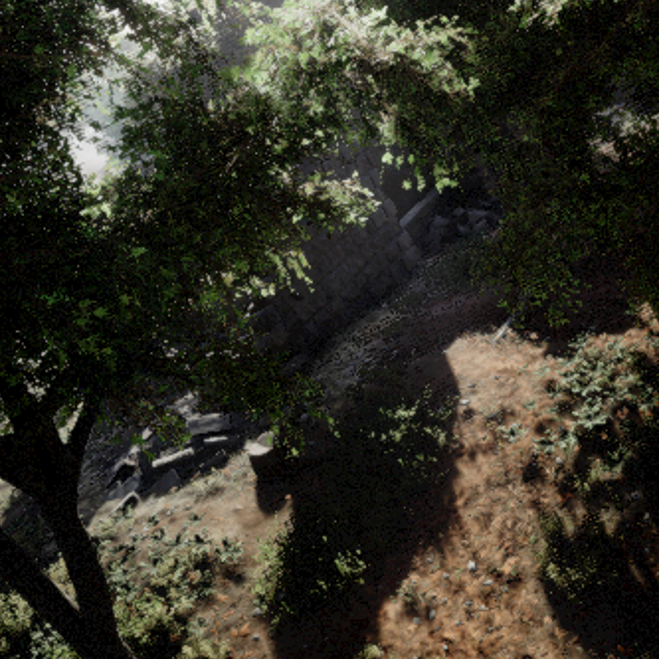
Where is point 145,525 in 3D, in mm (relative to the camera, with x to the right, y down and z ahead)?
(-2733, 2980, 9771)

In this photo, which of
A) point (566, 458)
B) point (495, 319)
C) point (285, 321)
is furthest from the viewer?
point (285, 321)

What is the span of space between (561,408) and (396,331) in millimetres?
3893

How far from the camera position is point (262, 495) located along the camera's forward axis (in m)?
9.30

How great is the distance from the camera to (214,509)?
9.40m

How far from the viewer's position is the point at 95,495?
439 inches

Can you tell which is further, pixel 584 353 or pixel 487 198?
pixel 487 198

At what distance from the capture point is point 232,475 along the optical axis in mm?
10202

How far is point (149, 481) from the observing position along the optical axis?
10882 mm

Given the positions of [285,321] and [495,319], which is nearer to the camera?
[495,319]

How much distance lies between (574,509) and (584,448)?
89 centimetres

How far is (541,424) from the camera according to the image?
805cm

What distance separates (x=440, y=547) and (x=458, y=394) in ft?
8.40

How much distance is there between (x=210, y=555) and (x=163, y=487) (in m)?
2.43

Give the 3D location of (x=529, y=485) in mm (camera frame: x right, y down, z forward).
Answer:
(2437, 1907, 7446)

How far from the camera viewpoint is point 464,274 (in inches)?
484

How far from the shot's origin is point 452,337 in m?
10.7

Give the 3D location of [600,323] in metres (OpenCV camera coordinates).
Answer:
(4.17, -0.07, 9.37)

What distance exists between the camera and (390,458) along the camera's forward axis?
8.33 m

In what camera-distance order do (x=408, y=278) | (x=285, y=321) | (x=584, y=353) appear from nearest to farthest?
1. (x=584, y=353)
2. (x=285, y=321)
3. (x=408, y=278)

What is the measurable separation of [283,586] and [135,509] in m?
3.99

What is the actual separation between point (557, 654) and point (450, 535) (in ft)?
6.11

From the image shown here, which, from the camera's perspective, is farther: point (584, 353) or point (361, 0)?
point (584, 353)
